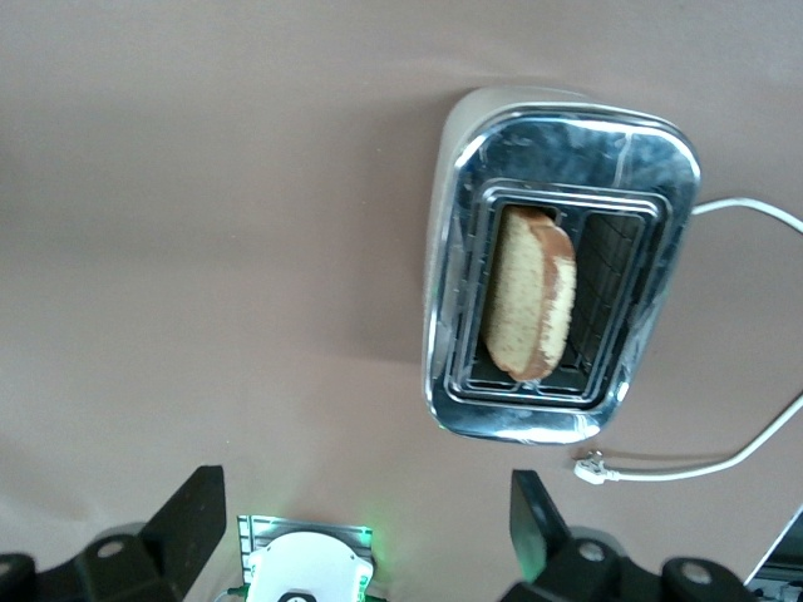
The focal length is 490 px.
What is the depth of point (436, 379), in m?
0.359
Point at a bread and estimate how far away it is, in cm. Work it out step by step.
Position in the image: (527, 309)
Edge pixels: (516, 381), (545, 212)
Apparent size = √((545 − 516)² + (381 − 212)²) = 171 px
True size ≈ 10.8 cm
Distance from the camera = focal length × true size ÷ apparent size = 490 × 10.8 ÷ 171 = 30.9 cm
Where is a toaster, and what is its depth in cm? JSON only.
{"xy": [457, 251], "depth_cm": 30.9}
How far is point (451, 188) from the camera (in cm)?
29.4
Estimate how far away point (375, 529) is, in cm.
70.4
